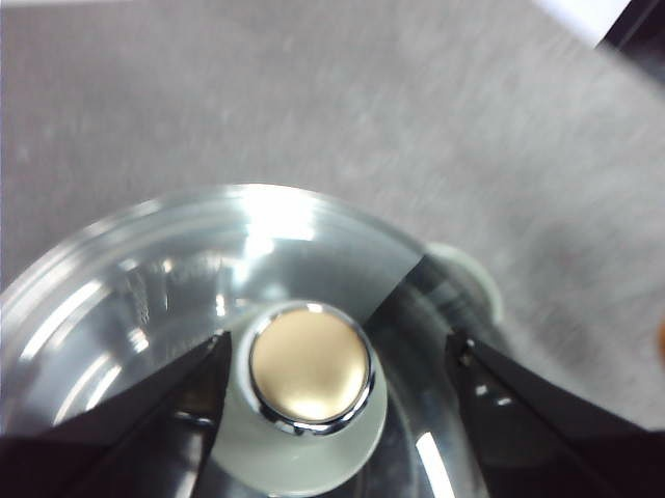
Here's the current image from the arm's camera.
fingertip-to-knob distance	3 cm.
